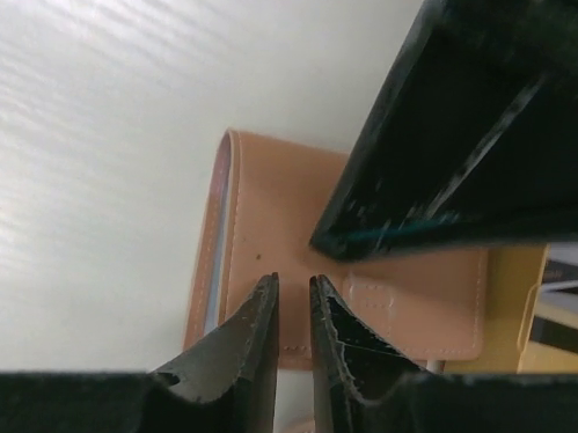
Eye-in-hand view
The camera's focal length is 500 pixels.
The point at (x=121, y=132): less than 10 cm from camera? nope
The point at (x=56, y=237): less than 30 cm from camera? yep
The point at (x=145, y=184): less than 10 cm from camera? nope
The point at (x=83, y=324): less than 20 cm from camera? yep
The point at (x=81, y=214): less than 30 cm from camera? yep
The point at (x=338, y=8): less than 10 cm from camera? nope
